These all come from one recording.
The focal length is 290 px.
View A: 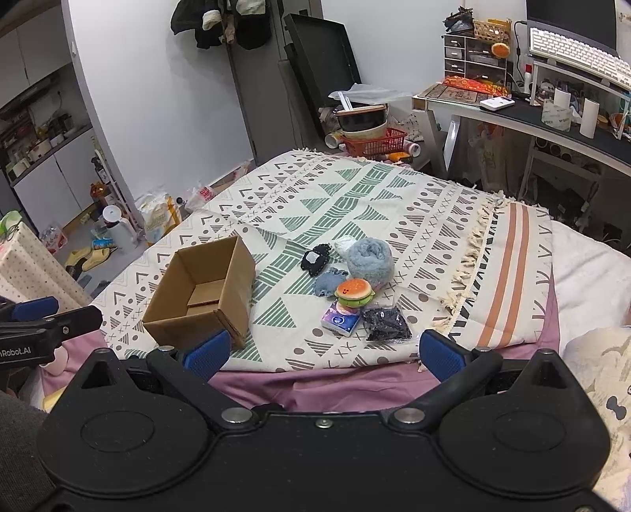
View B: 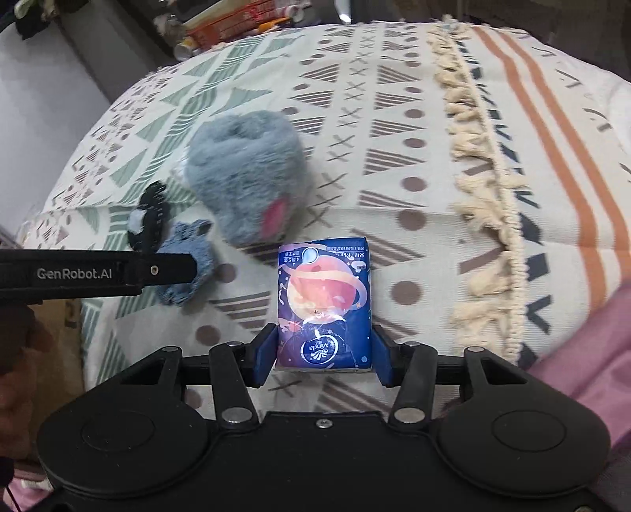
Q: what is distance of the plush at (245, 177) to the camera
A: I'd estimate 150 mm.
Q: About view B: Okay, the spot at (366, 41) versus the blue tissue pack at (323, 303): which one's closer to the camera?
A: The blue tissue pack at (323, 303) is in front.
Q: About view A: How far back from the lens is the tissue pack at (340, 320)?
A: It's about 457 mm away.
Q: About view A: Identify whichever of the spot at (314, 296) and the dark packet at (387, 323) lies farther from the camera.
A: That's the spot at (314, 296).
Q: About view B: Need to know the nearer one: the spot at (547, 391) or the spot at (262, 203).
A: The spot at (547, 391) is closer.
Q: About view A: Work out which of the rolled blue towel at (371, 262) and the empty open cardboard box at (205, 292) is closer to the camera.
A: The rolled blue towel, I think.
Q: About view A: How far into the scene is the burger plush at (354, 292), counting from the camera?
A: The depth is 446 mm.
